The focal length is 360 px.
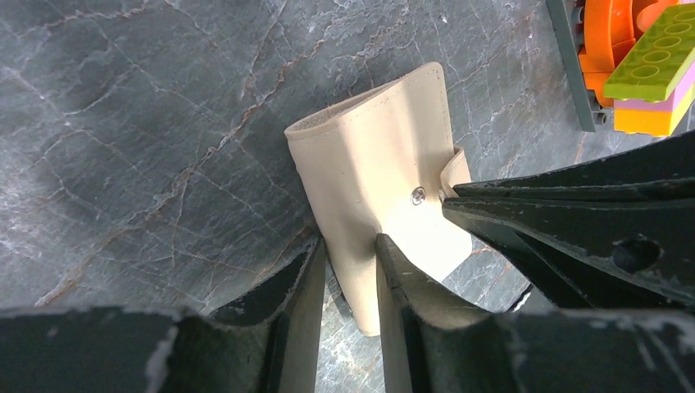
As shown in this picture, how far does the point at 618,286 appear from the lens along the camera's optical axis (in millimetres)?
98

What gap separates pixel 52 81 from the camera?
0.090 metres

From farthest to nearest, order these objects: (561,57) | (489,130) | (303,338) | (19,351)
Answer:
(561,57)
(489,130)
(303,338)
(19,351)

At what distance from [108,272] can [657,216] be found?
0.144 metres

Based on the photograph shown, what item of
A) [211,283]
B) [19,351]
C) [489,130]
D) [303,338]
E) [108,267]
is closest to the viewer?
[19,351]

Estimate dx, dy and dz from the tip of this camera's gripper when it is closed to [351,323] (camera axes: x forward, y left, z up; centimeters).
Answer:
(2.8, -0.1, -4.5)

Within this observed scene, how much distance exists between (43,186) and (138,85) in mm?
37

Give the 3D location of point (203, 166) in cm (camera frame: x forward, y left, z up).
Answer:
(11.7, 4.9, 1.0)

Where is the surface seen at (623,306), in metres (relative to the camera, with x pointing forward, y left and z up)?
(0.097, -0.075, -0.030)

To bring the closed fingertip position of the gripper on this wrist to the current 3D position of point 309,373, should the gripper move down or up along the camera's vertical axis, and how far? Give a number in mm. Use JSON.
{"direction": "down", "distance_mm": 28}

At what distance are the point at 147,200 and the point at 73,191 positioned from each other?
0.019 meters

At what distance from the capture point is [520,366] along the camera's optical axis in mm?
30

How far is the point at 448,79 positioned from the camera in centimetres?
17.7

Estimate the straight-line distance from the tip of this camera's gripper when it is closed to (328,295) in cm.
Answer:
3.1

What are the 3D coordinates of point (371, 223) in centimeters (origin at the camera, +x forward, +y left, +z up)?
(14.2, -0.7, -1.0)

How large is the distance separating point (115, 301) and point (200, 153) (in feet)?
0.176

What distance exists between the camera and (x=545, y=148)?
25.5cm

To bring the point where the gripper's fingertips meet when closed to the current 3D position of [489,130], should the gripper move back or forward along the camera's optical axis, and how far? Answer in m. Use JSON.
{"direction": "forward", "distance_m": 0.059}

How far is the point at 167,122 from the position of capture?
10.7 cm

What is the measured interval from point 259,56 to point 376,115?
4.5cm

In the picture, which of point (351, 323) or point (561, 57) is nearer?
point (351, 323)

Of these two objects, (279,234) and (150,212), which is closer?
(150,212)

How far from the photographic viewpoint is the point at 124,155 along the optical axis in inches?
4.05

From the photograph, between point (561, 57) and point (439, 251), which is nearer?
point (439, 251)

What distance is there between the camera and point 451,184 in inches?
6.25

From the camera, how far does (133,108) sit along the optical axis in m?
0.101

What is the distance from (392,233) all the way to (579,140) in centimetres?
22.4
